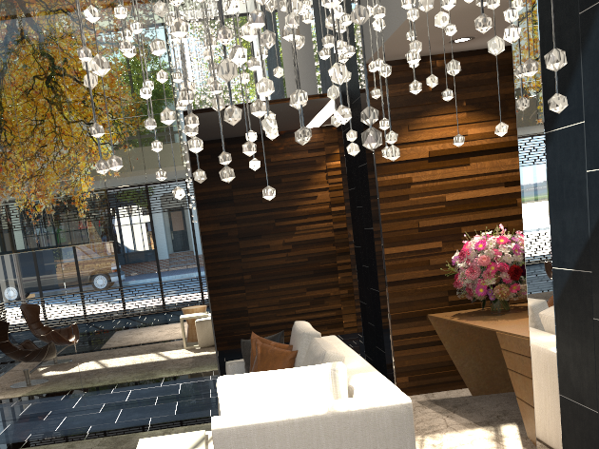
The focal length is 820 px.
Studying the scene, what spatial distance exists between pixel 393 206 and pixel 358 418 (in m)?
3.24

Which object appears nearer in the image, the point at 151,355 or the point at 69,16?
the point at 69,16

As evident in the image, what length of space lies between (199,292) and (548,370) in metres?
5.03

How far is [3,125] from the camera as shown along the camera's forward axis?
7185 mm

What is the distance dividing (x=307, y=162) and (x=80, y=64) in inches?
179

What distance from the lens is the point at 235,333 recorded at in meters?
11.2

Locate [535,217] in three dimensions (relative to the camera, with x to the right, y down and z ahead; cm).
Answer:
(104, -2, 375)

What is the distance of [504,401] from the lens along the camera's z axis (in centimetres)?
651

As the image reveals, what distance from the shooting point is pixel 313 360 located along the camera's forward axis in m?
5.01

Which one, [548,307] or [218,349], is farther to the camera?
[218,349]

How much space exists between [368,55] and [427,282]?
189 cm

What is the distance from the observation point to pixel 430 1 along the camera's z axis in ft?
8.23

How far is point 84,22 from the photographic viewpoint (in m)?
7.27

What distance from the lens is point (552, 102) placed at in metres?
1.98

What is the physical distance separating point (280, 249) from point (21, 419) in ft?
14.6

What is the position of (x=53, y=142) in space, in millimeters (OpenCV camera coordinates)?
(-2119, -693, 7230)

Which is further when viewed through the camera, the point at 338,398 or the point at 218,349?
the point at 218,349

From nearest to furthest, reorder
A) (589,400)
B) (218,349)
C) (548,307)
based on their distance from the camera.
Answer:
(589,400) → (548,307) → (218,349)

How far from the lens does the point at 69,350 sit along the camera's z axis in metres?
8.12

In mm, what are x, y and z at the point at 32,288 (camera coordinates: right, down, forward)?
(-2658, 629, 8090)

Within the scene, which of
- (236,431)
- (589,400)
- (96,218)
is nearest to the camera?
(589,400)

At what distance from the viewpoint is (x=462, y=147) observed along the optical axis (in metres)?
7.13

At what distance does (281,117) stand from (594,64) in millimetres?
6854
